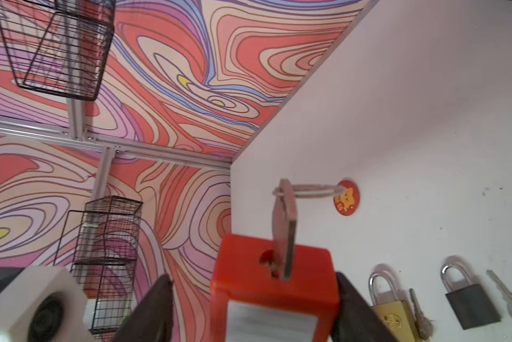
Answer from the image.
Horizontally in the camera view, the space between the small key at (x=425, y=328) and the red padlock at (x=274, y=317) lies on which side of the red padlock at (x=274, y=317), right or left?
Answer: right
If a radar at the camera scanned the scene, which of the red padlock at (x=274, y=317) or the red badge at (x=346, y=203) would give the longer echo delay?
Answer: the red badge
Towing the small key at (x=425, y=328) and the red padlock at (x=274, y=317) away from the lens together, is the red padlock at (x=274, y=317) the trailing one?
Answer: yes
Would it be false to say the red badge at (x=346, y=203) is to the right of the small key at (x=425, y=328) from the camera's view?
Answer: yes
If the camera were level and pointing due north, would the red badge at (x=346, y=203) be toward the west or east?
Answer: east
